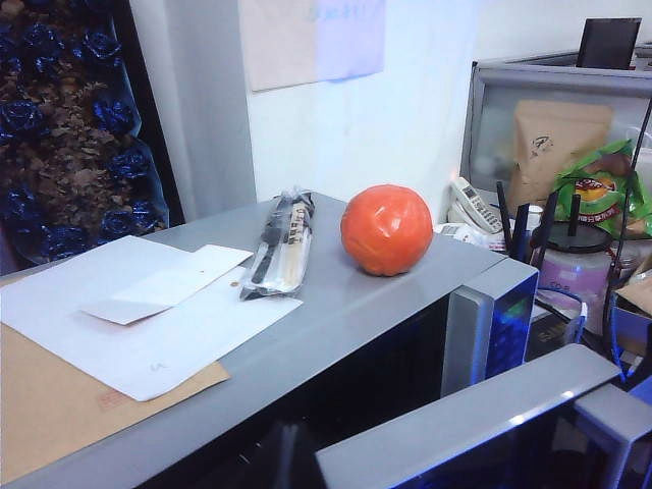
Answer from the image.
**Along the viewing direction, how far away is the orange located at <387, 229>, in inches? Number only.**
13.8

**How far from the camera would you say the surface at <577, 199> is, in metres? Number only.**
0.867

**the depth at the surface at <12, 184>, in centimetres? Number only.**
51.9

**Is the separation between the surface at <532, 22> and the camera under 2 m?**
yes

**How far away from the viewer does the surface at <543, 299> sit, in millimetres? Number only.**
777

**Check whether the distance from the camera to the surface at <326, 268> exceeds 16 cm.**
yes

